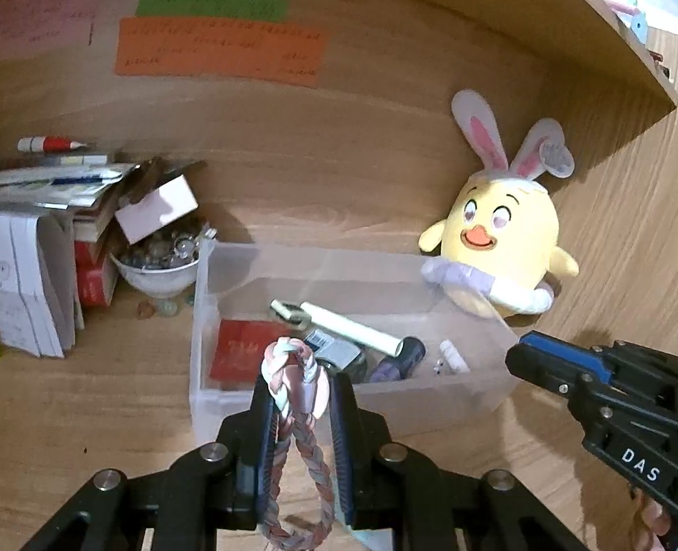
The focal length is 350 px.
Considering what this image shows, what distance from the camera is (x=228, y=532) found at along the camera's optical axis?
16.4 cm

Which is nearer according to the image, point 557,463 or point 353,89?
point 557,463

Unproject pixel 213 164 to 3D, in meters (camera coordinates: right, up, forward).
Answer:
(-0.131, 0.120, 0.345)

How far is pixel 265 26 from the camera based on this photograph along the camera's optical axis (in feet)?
0.917

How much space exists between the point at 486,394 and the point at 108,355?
12.33 inches

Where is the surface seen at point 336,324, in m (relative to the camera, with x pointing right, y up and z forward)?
(-0.002, -0.044, 0.316)

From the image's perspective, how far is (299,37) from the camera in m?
0.297

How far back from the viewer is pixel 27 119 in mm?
230

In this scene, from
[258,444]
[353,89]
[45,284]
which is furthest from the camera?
[353,89]

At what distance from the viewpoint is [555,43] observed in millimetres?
285

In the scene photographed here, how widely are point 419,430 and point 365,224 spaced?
0.889ft

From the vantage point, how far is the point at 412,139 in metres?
0.403

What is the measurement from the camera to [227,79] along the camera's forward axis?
0.300m

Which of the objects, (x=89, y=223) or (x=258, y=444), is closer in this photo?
(x=258, y=444)

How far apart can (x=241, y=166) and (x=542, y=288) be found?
37.2 cm

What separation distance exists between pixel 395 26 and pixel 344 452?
0.401 m

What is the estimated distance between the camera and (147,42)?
0.248m

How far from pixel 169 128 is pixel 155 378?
24.3 centimetres

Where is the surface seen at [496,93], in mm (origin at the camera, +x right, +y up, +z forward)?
(213, 241, 392)

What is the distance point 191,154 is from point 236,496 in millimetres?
348

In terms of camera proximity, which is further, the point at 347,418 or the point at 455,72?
the point at 455,72

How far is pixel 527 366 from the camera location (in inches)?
6.42

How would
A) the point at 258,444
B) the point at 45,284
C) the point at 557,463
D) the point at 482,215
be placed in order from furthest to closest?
the point at 482,215, the point at 557,463, the point at 45,284, the point at 258,444
